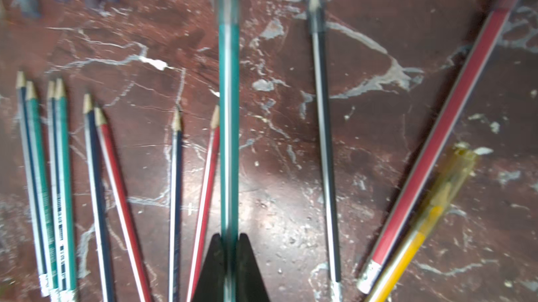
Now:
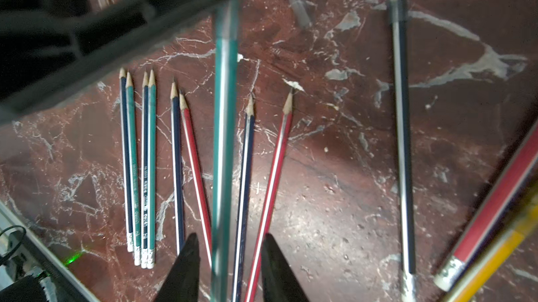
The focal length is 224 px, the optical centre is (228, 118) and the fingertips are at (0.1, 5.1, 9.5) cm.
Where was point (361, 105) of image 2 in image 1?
[288, 117]
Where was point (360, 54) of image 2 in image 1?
[284, 64]
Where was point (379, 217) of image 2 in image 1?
[308, 228]
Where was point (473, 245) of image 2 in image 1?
[387, 247]
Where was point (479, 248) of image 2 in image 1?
[392, 250]
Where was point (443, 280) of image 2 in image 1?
[364, 284]
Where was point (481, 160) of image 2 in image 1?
[391, 167]
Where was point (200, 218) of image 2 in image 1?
[128, 247]
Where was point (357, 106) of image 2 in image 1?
[284, 117]
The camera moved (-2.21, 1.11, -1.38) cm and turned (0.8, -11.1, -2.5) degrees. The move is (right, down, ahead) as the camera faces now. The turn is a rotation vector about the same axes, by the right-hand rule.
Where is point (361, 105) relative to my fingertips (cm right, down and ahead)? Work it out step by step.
Same point in image 1: (288, 117)
Lens distortion: small
With the camera's turn undone = (288, 117) rotated by (-0.8, 11.1, 2.5) degrees = (338, 124)
Shift in x = 338 − 361 = -23 px
Pixels from centre = 338 − 228 = 110 px
Depth = (focal length × move right − pixels from centre × move ahead) ÷ shift = (224 × (-2.21) − 110 × (-1.38)) ÷ (-23) = (-495.04 − (-151.8)) ÷ (-23) = -343.24 ÷ (-23) = 14.9 cm
Right of the camera = (x − centre x) × depth ÷ focal length = (361 − 228) × 14.9 ÷ 224 = 8.8 cm
Down from the camera = (y − centre y) × depth ÷ focal length = (105 − 118) × 14.9 ÷ 224 = -0.9 cm
Offset = (right, down, depth) − fingertips = (8.8, -0.9, 14.9) − (0.1, 5.1, 9.5) = (8.7, -6.0, 5.4) cm
Between the fingers? no
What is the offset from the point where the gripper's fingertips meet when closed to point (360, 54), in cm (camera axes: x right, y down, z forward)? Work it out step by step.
Same point in image 1: (284, 64)
Lens distortion: small
With the camera's turn undone = (284, 64) rotated by (-0.8, 11.1, 2.5) degrees = (335, 67)
Shift in x = 335 − 360 = -25 px
Pixels from centre = 335 − 228 = 107 px
Depth = (focal length × move right − pixels from centre × move ahead) ÷ shift = (224 × (-2.21) − 107 × (-1.38)) ÷ (-25) = (-495.04 − (-147.66)) ÷ (-25) = -347.38 ÷ (-25) = 13.9 cm
Right of the camera ≈ 8.2 cm
Down from the camera ≈ -3.7 cm
Offset = (right, down, depth) − fingertips = (8.2, -3.7, 13.9) − (0.1, 5.1, 9.5) = (8.1, -8.8, 4.4) cm
Between the fingers? no
